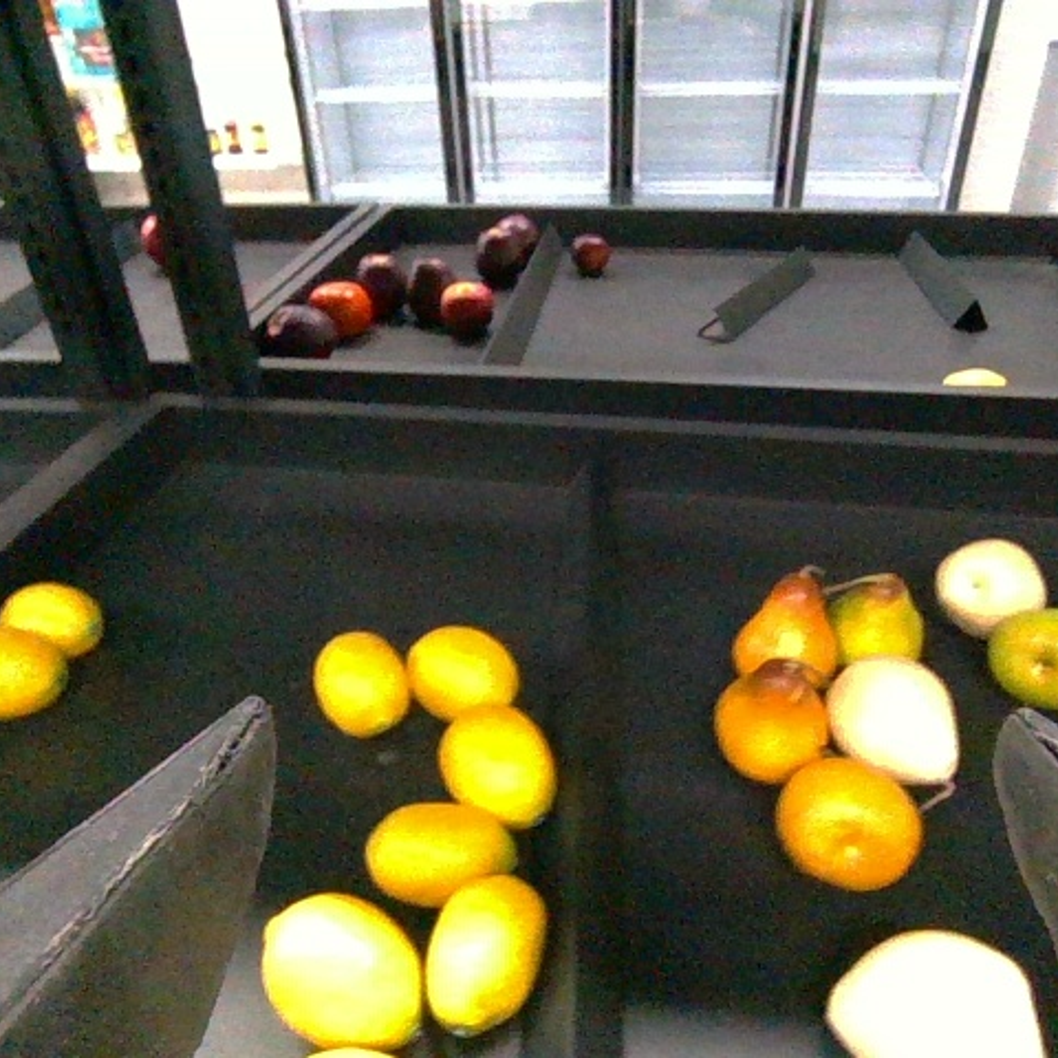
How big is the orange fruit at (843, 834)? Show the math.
Physical span: about 7.3 cm
Edge pixels: (821, 880), (876, 770)
Span in pixels = sqrt((876 - 821)^2 + (880 - 770)^2) = 123 px
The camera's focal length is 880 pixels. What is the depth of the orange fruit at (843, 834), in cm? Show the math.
Depth = focal length * physical span / span in pixels = 880 * 7.3 / 123 = 52.2 cm
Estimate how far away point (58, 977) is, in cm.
6.3
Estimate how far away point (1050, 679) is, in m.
0.610
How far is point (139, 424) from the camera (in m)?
0.915
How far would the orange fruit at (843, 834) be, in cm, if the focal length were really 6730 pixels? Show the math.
Depth = focal length * physical span / span in pixels = 6730 * 7.3 / 123 = 399.4 cm
